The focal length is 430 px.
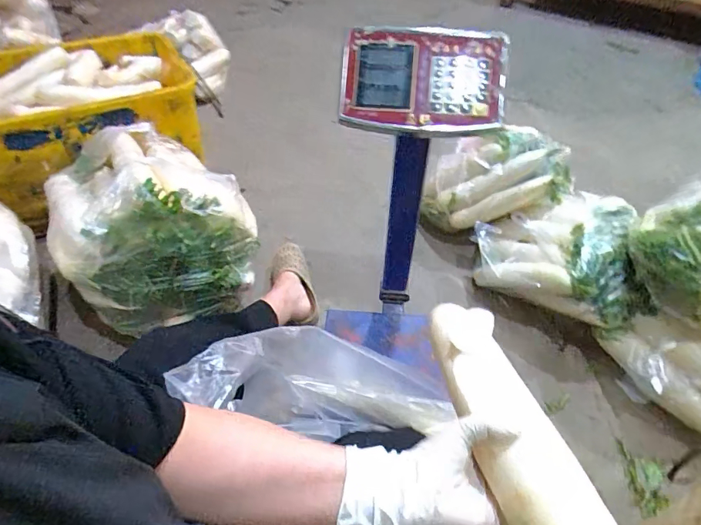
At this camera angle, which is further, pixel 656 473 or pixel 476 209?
pixel 476 209

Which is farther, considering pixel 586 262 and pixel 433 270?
pixel 433 270

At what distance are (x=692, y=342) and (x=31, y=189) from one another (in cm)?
148.4

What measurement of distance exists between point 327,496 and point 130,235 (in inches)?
23.25

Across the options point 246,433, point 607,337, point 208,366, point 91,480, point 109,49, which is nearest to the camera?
point 91,480

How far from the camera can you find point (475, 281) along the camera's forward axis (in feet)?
3.642

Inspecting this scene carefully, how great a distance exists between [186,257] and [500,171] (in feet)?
2.613

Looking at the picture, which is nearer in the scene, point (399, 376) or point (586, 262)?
point (399, 376)

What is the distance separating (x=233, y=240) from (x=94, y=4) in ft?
6.922

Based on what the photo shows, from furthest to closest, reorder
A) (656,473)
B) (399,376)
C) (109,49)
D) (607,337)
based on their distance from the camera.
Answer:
1. (109,49)
2. (607,337)
3. (656,473)
4. (399,376)

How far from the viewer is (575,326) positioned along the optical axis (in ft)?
3.304

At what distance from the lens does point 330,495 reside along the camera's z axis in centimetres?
34.3

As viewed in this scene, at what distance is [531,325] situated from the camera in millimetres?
1074

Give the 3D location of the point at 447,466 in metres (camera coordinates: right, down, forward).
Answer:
(0.080, 0.168, 0.356)

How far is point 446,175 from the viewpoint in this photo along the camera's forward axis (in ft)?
4.023

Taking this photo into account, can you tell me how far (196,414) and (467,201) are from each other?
938mm

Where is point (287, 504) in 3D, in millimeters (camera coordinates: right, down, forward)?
(-50, 192, 342)

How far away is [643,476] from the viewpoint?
82.9 centimetres

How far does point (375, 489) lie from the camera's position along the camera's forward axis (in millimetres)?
348

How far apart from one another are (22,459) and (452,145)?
1.170 m

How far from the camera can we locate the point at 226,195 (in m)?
0.825

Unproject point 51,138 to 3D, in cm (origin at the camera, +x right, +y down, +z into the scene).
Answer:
(-69.2, -28.8, 100.0)

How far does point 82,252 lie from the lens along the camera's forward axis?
0.780 meters
